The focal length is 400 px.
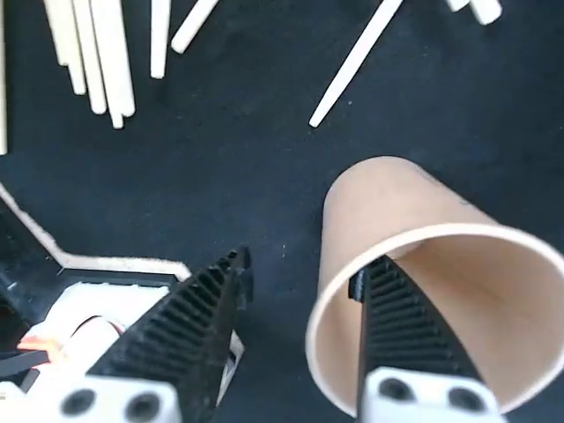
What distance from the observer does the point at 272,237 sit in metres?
0.200

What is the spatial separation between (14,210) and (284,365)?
0.169 m

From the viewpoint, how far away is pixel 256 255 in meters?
0.206

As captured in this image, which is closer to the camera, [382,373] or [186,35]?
[382,373]

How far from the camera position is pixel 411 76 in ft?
0.540

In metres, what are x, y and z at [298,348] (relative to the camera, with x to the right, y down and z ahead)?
(0.013, 0.084, 0.236)

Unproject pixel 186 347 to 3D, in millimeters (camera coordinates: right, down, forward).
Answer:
(-21, 33, 93)

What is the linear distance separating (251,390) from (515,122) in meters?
0.209

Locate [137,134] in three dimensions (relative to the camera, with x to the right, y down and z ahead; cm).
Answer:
(-6.2, -3.1, 17.7)

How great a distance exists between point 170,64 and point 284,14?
5.0 centimetres

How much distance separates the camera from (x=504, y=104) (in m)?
0.169

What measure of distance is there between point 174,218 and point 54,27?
0.304ft

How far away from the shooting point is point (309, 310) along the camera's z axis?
8.74 inches

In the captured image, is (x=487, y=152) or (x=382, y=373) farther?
(x=487, y=152)

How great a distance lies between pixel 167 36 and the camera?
15.9 centimetres

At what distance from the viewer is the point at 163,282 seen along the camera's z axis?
0.684 feet

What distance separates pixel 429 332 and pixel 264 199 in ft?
0.361

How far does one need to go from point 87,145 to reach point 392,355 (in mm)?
155

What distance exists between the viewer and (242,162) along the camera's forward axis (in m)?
0.182

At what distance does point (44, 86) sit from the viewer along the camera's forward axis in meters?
0.168
